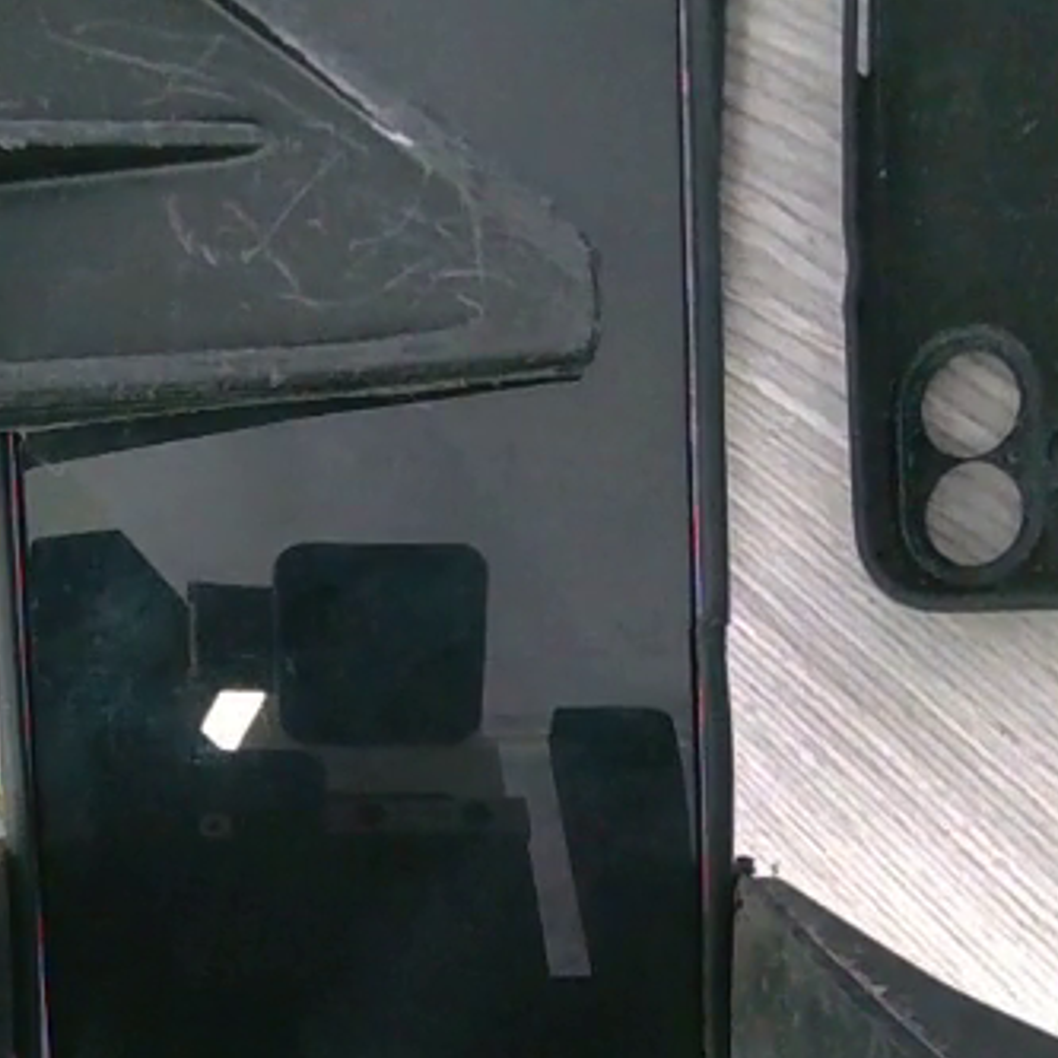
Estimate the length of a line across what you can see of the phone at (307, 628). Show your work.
Real size ≈ 7.3 cm
Edges: (4, 634), (721, 622)
Apparent size = √((721 − 4)² + (634 − 622)²) = 717 px
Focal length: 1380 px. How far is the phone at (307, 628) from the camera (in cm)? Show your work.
Distance = focal length × real size / apparent size = 1380 × 7.3 / 717 = 14.1 cm
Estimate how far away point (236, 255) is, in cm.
12.6
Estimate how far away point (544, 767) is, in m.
0.14
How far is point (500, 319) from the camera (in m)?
0.13
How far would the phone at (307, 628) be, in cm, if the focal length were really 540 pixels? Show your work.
Distance = focal length × real size / apparent size = 540 × 7.3 / 717 = 5.5 cm
